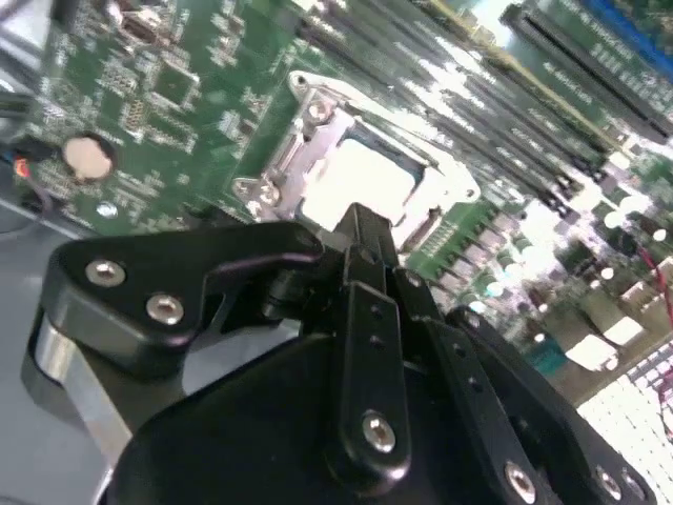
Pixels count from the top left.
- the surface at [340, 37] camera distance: 0.167 meters.
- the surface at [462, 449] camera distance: 0.071 meters.
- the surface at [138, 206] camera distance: 0.208 meters.
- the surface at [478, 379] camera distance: 0.086 meters.
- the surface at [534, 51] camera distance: 0.170 meters.
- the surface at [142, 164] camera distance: 0.197 meters.
